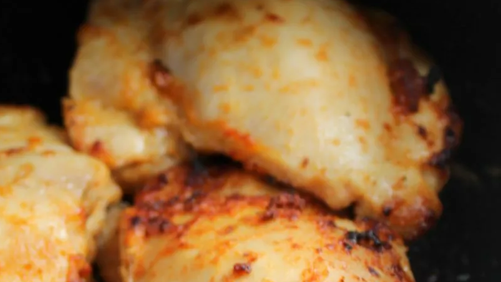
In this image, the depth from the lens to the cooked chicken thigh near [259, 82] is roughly 39.8cm.
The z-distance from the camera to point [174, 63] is 41.4cm.
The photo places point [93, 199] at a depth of 40.7cm.
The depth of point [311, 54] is 40.1cm.
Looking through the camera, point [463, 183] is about 44.5cm away.
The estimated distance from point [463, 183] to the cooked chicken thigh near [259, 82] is 7.9cm.
